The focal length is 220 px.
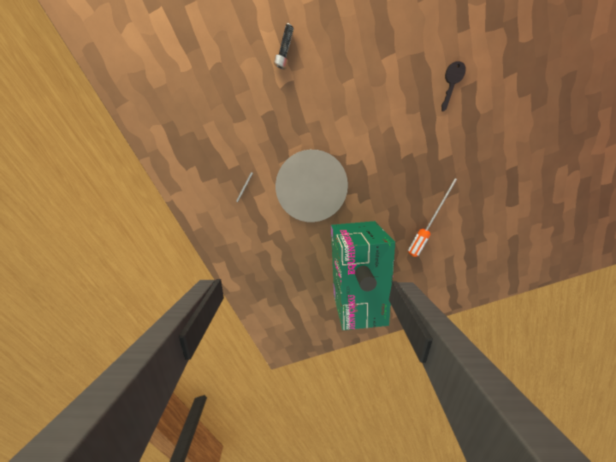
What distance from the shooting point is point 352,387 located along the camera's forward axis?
1.739 meters

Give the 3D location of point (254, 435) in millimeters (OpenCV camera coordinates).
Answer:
(-459, 1758, 1916)

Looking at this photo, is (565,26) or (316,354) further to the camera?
(316,354)

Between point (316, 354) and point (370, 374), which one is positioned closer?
point (316, 354)

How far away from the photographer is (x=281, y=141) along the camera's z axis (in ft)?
0.985

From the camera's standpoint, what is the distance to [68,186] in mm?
1091

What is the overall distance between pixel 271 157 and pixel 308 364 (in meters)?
1.703

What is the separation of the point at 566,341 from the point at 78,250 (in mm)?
3290

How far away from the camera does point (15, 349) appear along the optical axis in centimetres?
144.9

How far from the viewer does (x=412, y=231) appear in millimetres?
359

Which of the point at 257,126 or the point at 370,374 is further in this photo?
the point at 370,374

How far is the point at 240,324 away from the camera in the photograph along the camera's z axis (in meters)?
1.459

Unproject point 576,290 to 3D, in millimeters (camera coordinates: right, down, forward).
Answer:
(1783, 395, 1484)

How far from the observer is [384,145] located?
0.308 meters

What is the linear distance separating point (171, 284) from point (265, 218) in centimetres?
127.8

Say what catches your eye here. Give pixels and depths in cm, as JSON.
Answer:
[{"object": "cylinder", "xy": [365, 278], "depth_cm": 26.2}, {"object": "screwdriver", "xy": [424, 233], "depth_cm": 34.3}, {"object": "box", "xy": [354, 255], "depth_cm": 27.9}, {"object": "bolt", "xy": [284, 48], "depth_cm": 25.3}, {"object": "key", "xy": [453, 79], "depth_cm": 27.9}, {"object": "coaster", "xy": [311, 186], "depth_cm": 32.0}]

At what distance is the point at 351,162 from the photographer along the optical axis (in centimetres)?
31.4

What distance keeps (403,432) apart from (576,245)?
2438 mm
